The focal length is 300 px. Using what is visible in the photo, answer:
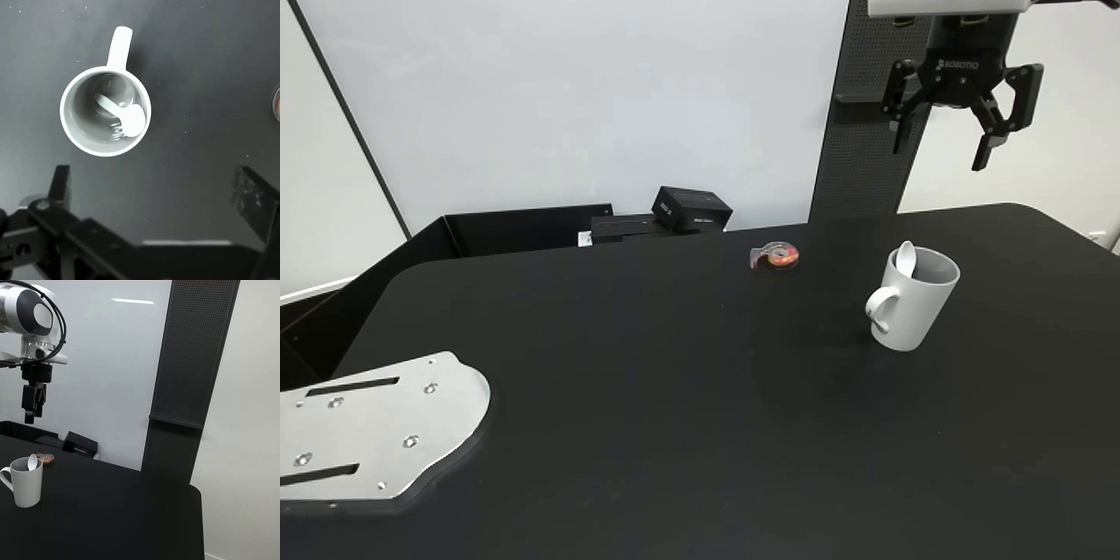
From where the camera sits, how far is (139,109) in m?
0.283

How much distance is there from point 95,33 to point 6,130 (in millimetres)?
185

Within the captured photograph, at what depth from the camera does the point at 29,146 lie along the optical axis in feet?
1.370

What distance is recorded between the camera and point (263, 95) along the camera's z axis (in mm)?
407

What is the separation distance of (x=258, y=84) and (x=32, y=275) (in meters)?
0.455

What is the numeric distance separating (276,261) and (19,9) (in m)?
0.393

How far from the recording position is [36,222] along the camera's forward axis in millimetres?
104

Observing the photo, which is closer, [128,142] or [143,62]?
[128,142]

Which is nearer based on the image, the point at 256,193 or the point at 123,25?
the point at 256,193

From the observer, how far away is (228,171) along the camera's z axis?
0.437 meters

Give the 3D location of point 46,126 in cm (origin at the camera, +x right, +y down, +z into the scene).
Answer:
(-13.2, -1.9, 41.0)

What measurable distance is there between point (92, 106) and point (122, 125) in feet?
0.332

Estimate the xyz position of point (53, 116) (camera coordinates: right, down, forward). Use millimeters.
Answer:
(-120, -32, 406)

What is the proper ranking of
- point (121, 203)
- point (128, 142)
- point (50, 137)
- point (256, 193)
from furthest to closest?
point (121, 203)
point (50, 137)
point (128, 142)
point (256, 193)

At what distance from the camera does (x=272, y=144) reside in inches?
16.78

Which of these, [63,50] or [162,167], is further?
[162,167]

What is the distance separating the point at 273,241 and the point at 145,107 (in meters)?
0.201

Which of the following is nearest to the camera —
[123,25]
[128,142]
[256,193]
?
[256,193]

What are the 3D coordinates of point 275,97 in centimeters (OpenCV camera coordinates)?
(16.7, -5.3, 40.6)

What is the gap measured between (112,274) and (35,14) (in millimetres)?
373

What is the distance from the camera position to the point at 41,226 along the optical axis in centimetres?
10.1

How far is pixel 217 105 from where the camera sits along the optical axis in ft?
1.343

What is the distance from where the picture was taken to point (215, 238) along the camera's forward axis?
0.468 meters
